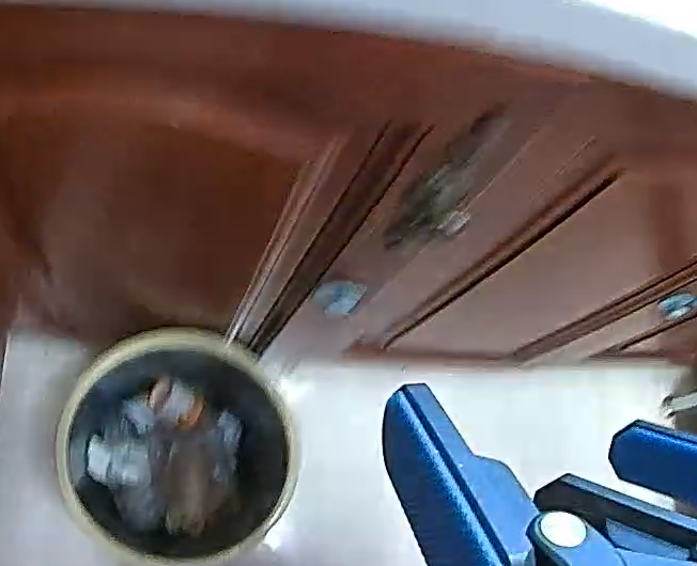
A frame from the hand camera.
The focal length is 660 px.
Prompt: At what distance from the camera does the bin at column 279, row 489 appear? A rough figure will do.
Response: 65 centimetres

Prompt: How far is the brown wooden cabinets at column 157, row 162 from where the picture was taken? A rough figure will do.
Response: 35 centimetres

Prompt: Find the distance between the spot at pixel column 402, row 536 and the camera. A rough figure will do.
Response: 89 centimetres

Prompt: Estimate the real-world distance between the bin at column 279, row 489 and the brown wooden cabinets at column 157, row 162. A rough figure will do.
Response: 42 centimetres

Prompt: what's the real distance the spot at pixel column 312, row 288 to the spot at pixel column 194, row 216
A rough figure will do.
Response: 17 centimetres

